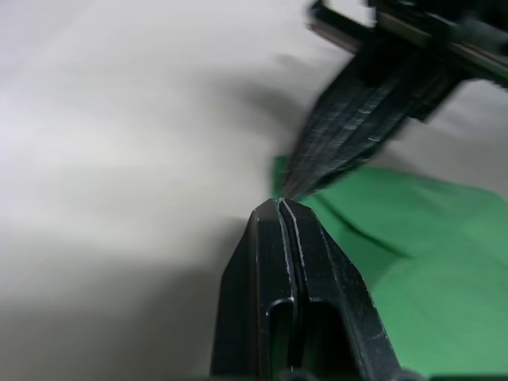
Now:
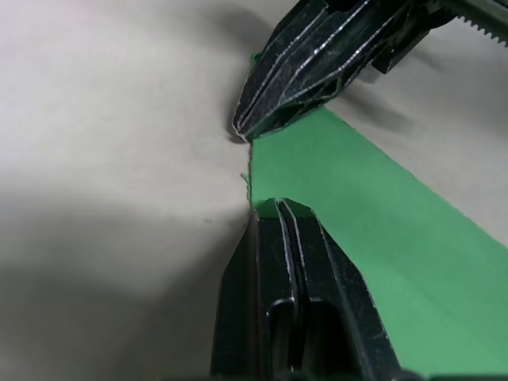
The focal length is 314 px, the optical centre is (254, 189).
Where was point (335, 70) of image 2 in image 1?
moved
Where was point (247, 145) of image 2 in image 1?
hidden
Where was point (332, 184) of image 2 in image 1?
hidden
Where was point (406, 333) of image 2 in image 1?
out of view
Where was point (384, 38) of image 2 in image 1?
moved
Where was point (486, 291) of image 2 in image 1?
out of view
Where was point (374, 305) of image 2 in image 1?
on the gripper
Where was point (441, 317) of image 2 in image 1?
out of view
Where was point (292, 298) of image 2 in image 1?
on the gripper
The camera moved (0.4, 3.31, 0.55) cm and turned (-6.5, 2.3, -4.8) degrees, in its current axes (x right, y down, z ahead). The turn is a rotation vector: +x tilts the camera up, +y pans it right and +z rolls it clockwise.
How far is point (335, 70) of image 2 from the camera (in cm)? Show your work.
Same point in image 1: it moved, so can't triangulate
Estimated depth ≈ 9.8 cm
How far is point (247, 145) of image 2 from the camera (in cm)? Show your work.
Same point in image 1: hidden, so can't triangulate
Estimated depth ≈ 11.0 cm
